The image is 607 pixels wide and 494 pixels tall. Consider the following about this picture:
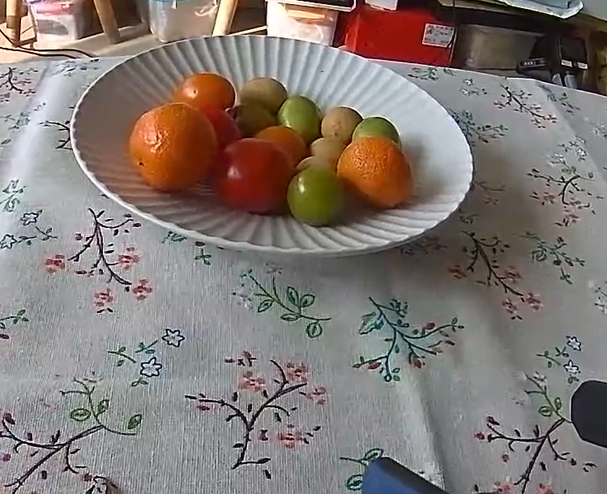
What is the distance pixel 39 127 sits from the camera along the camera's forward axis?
34.0 cm

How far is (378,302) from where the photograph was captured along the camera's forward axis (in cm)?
27.8

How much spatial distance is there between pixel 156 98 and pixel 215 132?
8.2 cm

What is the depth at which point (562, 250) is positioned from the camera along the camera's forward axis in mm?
332

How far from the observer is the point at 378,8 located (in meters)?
1.18

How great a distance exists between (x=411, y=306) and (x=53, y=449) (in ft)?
0.55

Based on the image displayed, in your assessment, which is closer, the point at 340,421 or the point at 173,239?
the point at 340,421

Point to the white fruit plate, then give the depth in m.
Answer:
[431,122], 0.341 m

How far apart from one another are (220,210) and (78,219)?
7.2 centimetres

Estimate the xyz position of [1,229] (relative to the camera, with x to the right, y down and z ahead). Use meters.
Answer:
(-0.150, -0.012, 0.276)

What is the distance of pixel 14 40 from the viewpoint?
1.13 metres

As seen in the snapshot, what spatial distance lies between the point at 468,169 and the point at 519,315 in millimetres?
76

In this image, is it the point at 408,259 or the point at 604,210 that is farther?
the point at 604,210

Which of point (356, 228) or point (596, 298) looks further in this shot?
point (596, 298)

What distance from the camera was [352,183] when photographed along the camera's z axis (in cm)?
27.8

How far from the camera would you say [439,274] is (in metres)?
0.29

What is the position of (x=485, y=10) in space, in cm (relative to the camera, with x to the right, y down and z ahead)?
(41.3, -50.9, 120.2)

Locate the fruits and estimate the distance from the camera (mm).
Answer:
[269, 147], 279 mm

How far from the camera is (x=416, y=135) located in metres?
0.34
